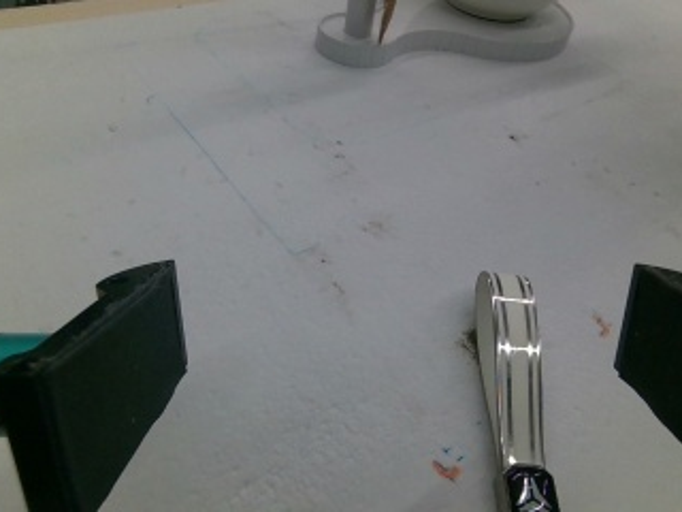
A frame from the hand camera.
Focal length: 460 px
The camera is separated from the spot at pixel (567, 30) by 384 millimetres.
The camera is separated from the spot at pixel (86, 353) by 62 millimetres.
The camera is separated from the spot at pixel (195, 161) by 238 millimetres.
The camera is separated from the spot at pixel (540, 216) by 239 millimetres.
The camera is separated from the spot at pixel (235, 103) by 277 millimetres.
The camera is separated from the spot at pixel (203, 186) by 226 millimetres.
